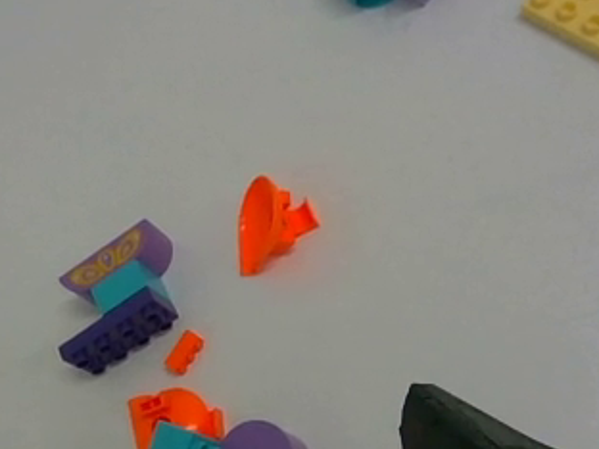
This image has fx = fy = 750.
(1) Point <419, 419> or point <35, 98>, which one's closer?
Solution: Point <419, 419>
(2) As seen in the photo, which lies farther from the camera: point <473, 426> or point <66, 50>?
Solution: Point <66, 50>
(3) What depth would a depth sensor at the camera report for point <47, 129> (cm)?
Solution: ~52.6 cm
(4) Distance of point <71, 58> from the lens (cm)?
Solution: ~54.7 cm
(5) How far off is point <71, 58> from point <66, 50> (cm)?
Solution: ~1.1 cm
(6) What's the range from the camera to point <160, 156> (cm)?
Solution: ~48.2 cm
